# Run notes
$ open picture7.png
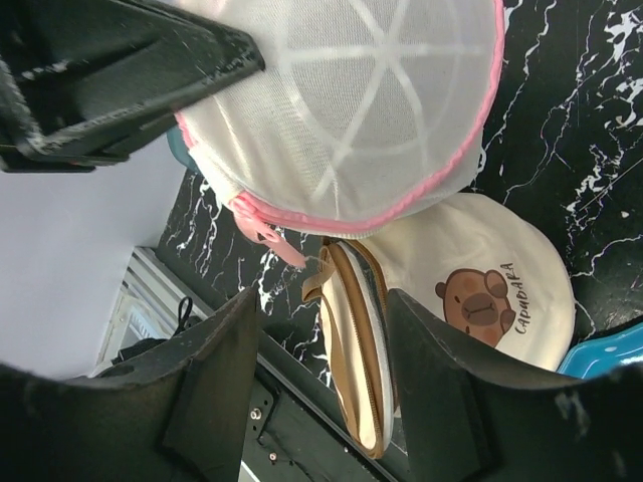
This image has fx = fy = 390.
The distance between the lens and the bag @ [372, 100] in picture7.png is 6.2 in.
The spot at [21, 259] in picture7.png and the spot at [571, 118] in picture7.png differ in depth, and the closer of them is the spot at [571, 118] in picture7.png.
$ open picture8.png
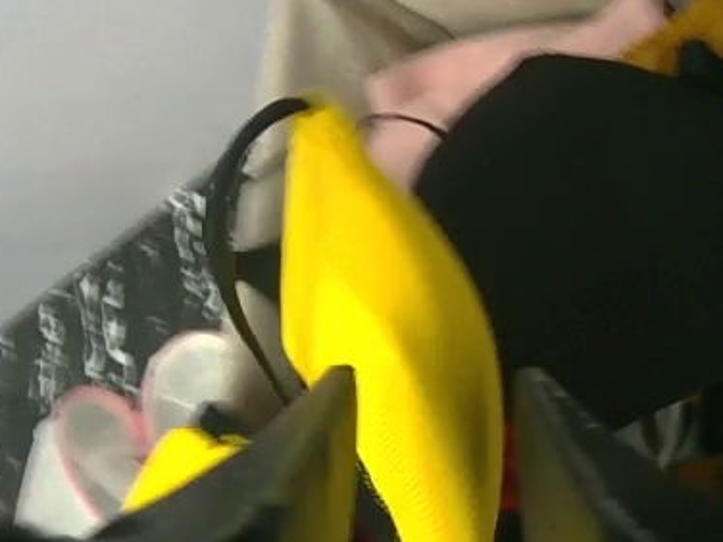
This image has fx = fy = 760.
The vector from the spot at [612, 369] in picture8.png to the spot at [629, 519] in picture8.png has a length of 6.0 in.
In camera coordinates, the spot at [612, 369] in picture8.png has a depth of 8.4 in.
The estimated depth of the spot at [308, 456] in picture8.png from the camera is 3.8 in.
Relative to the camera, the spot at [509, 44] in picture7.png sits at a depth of 14.5 in.
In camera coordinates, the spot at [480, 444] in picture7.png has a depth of 2.4 in.
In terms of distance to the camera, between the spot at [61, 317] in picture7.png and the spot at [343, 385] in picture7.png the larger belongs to the spot at [61, 317] in picture7.png.
